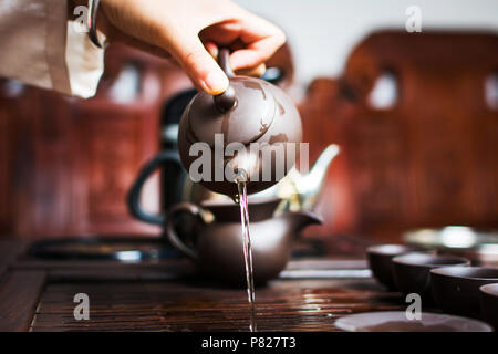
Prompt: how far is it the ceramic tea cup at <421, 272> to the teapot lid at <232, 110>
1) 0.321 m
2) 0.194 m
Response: 2)

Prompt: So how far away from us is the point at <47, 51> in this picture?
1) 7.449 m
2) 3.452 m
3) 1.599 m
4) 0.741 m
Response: 4)

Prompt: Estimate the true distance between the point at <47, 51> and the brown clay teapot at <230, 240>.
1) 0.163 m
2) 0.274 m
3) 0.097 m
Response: 2)

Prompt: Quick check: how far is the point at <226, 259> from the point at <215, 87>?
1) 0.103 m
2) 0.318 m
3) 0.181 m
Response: 3)

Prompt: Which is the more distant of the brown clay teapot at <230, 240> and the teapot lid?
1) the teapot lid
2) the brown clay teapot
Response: 2)

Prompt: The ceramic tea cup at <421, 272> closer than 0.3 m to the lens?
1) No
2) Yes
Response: 1)

